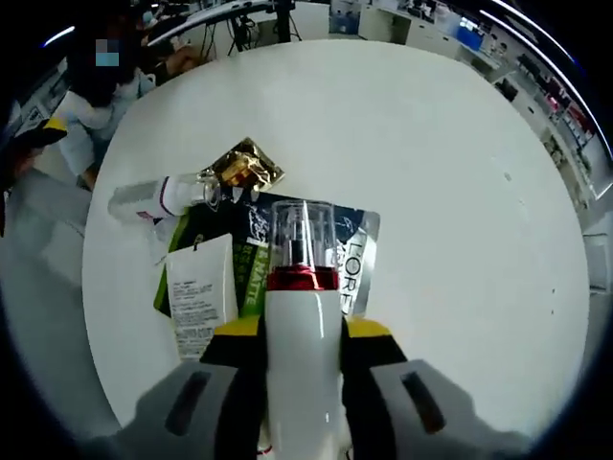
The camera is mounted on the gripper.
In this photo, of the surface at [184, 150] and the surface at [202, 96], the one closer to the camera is the surface at [184, 150].
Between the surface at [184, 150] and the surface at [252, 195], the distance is 11.8 centimeters.
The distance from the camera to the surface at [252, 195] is 15.5 centimeters.
